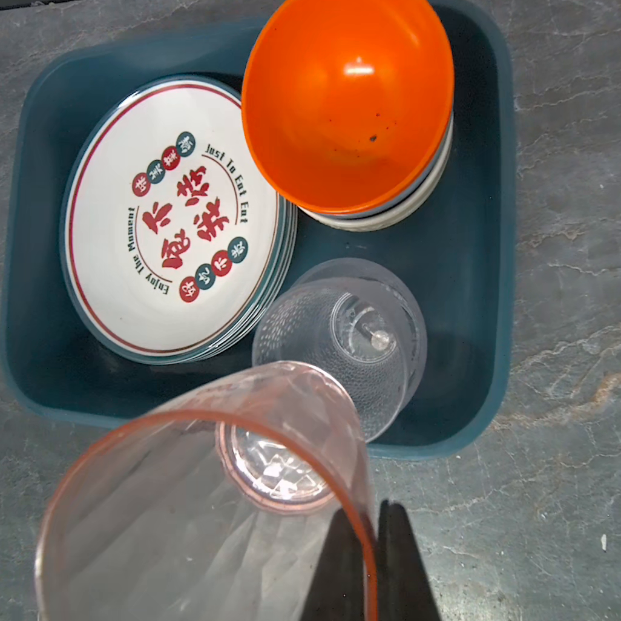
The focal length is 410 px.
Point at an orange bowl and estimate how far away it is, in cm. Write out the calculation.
Pixel: (349, 80)
Endpoints: (242, 93), (453, 93)
Apparent size = 453 − 242 = 211 px
Real size ≈ 11.2 cm
Distance = focal length × real size / apparent size = 410 × 11.2 / 211 = 21.8 cm
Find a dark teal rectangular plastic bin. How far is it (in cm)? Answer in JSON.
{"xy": [446, 249], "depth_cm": 28.9}
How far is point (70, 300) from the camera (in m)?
0.334
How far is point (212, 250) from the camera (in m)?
0.305
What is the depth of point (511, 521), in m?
0.270
